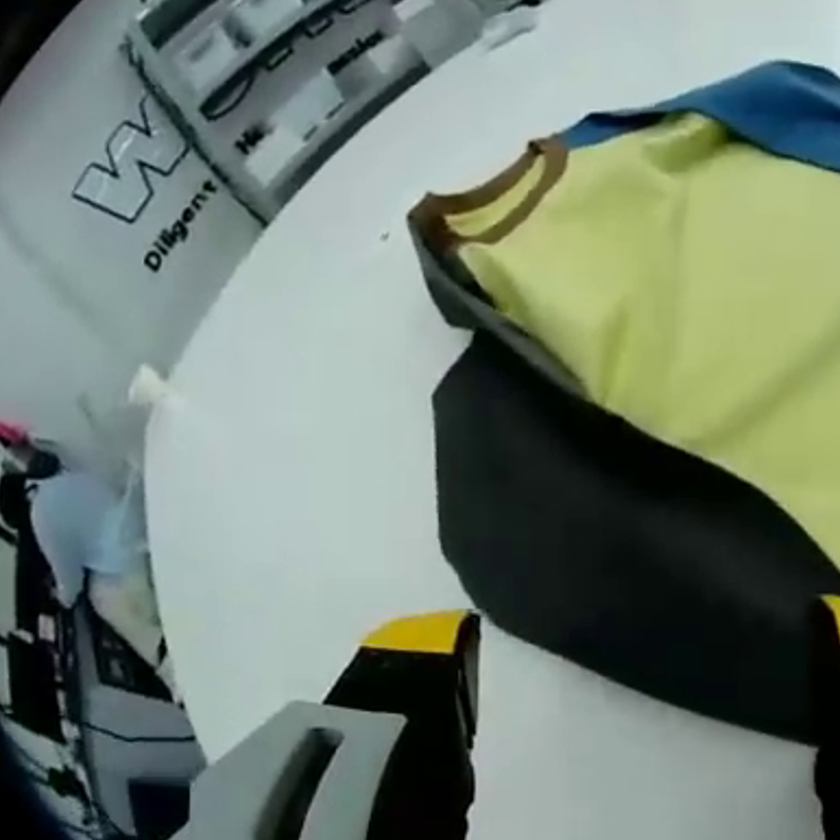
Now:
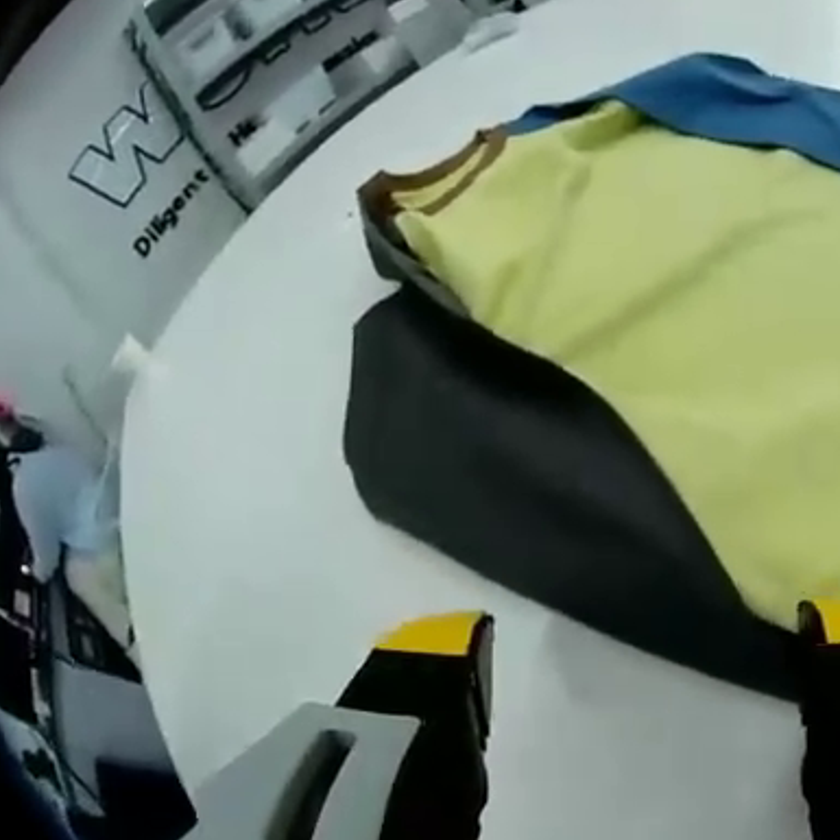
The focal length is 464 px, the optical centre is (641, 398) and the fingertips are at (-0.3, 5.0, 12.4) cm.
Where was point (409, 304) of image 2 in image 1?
[500, 369]
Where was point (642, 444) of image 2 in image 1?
[813, 546]
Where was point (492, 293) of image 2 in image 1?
[600, 350]
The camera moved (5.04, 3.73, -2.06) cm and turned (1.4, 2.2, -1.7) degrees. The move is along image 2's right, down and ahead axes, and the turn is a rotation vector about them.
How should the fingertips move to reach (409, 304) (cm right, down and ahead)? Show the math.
Match in image 1: (500, 369)
Lens distortion: too large to triangulate
Estimated depth: about 21.1 cm
Right of the camera: about -11.8 cm
Down from the camera: about -4.8 cm
From the fingertips = (right, down, depth) - fingertips = (-11.8, -4.8, 21.1) - (-0.3, 5.0, 12.4) = (-11.5, -9.8, 8.7) cm
Would the fingertips close on that exact spot? no
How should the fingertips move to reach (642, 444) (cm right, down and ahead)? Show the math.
Match in image 1: (813, 546)
Lens distortion: too large to triangulate
Estimated depth: about 15.9 cm
Right of the camera = (x - centre x) * depth / focal length = (642 - 641) * 15.9 / 464 = 0.0 cm
Down from the camera = (y - centre y) * depth / focal length = (444 - 398) * 15.9 / 464 = 1.6 cm
From the fingertips = (right, down, depth) - fingertips = (0.0, 1.6, 15.9) - (-0.3, 5.0, 12.4) = (0.3, -3.4, 3.5) cm
Would the fingertips close on that exact spot? no
